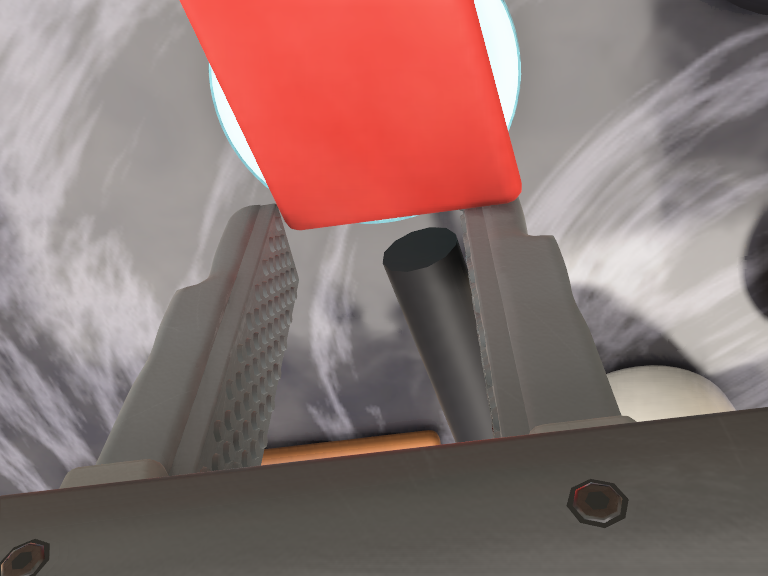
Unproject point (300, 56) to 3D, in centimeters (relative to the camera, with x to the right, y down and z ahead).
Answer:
(-1.4, -3.9, 12.1)

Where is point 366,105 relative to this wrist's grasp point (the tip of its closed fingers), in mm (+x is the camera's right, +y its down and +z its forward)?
(-1, -19, -30)

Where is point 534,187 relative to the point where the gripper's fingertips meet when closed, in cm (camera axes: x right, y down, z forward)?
(6.2, -2.8, 13.5)

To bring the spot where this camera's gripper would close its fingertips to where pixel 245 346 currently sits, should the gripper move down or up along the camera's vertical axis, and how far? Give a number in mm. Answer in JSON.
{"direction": "down", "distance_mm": 22}

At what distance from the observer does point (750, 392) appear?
0.345 meters

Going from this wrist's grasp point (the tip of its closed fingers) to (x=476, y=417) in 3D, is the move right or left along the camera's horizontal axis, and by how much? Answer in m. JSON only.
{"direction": "right", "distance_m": 0.023}

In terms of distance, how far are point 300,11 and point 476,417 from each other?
0.093 m

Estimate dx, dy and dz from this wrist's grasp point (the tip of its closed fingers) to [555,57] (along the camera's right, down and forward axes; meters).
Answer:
(0.064, -0.071, 0.106)

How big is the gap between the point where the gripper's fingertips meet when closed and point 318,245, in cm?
15.4

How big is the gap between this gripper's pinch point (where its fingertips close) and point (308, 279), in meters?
0.164

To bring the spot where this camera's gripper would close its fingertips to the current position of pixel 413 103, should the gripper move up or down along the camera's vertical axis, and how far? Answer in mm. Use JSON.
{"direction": "up", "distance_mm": 18}

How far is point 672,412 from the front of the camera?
0.988 feet

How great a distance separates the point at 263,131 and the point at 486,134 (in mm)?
42

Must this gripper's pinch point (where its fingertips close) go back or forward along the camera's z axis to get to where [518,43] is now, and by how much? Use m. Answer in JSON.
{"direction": "forward", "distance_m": 0.091}

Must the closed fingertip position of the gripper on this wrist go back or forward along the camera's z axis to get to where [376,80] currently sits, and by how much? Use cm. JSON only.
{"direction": "back", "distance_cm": 3.3}

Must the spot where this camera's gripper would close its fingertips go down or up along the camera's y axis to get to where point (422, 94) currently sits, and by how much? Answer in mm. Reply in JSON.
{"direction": "up", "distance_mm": 19}

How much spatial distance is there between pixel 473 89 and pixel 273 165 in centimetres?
4.3

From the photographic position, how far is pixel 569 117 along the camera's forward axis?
270 mm

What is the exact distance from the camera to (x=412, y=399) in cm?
35.2

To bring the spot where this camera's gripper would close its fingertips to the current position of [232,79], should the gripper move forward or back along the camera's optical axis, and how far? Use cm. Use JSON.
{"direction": "back", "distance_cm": 2.4}
